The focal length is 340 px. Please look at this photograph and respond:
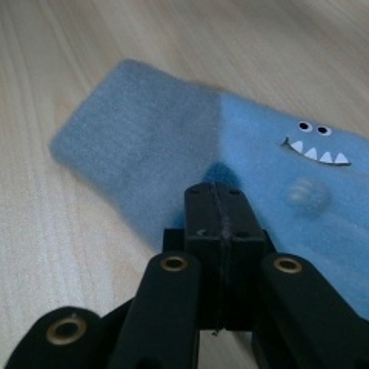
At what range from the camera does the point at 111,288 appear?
0.11m

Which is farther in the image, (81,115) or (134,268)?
(81,115)

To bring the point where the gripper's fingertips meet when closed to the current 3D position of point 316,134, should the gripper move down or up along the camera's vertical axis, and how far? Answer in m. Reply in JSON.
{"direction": "up", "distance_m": 0.026}

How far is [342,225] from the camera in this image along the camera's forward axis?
0.11m

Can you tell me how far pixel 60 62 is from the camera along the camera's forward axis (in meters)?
0.16

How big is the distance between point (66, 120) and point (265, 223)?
97mm

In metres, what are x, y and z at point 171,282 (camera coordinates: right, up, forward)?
(-0.002, -0.018, 0.061)

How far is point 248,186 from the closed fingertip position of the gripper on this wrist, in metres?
0.02

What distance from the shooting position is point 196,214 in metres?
0.08

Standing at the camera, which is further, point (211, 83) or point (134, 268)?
point (211, 83)

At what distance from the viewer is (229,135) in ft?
0.43

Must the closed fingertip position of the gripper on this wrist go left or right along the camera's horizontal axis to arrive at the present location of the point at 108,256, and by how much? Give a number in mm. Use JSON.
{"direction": "left", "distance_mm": 33}

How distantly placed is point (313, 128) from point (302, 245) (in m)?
0.06

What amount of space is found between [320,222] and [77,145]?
0.10m

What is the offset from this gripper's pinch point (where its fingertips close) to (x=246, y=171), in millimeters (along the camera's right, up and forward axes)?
(16, 11, 9)

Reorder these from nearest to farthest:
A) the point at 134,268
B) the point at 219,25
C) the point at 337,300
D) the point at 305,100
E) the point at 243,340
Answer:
the point at 337,300 → the point at 243,340 → the point at 134,268 → the point at 305,100 → the point at 219,25

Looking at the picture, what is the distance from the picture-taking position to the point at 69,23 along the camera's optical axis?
177mm

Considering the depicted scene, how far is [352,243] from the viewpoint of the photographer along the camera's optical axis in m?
0.11

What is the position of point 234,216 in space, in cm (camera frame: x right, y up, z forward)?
(1.2, -0.7, 7.9)

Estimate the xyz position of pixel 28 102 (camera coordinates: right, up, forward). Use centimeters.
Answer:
(-7.3, 3.9, 15.5)

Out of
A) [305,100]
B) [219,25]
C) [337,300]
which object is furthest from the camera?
[219,25]

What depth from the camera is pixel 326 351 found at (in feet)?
0.15

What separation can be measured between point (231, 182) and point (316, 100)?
57 mm

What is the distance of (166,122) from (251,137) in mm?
35

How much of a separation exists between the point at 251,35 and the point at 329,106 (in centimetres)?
5.3

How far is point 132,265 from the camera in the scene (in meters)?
0.11
